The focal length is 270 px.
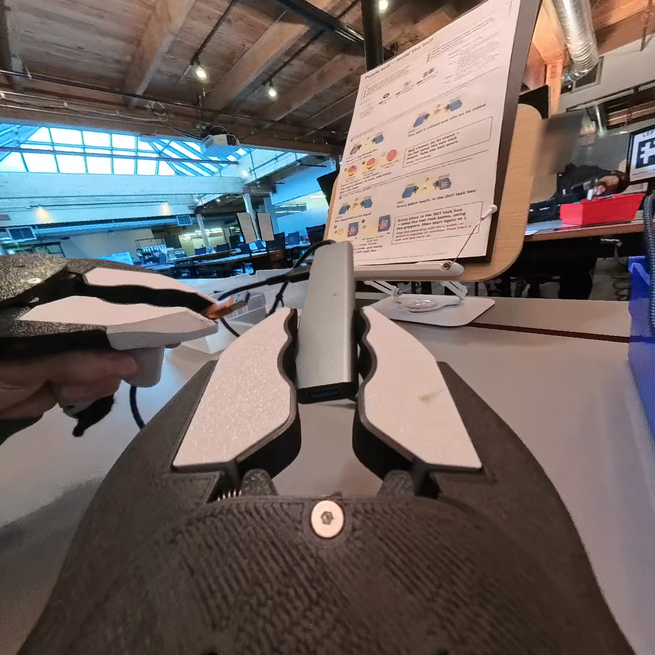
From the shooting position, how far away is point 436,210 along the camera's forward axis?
40.5 centimetres

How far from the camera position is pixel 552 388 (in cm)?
25.8

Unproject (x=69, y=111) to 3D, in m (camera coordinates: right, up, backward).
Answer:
(-3.634, 3.043, -3.869)

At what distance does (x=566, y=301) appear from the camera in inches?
18.31

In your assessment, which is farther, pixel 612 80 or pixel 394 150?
pixel 612 80

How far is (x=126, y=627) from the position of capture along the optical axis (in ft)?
0.126

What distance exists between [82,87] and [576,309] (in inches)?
218.65

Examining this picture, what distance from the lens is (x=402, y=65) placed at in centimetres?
51.5

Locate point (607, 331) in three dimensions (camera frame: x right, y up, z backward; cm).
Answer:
(35.1, -0.4, -34.4)

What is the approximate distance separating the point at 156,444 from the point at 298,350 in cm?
6.7

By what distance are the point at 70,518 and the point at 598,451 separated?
379mm

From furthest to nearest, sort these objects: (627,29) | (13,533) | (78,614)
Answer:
(627,29)
(13,533)
(78,614)

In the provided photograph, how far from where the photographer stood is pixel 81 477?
9.54 inches

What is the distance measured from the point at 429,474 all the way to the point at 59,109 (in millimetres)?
6082

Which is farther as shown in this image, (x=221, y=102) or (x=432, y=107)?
(x=221, y=102)

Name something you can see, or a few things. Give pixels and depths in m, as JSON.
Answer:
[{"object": "orange plug", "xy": [230, 306], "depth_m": 0.177}, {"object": "grey USB hub", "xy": [328, 319], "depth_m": 0.134}]

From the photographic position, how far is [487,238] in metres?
0.352

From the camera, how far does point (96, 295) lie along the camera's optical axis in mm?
176
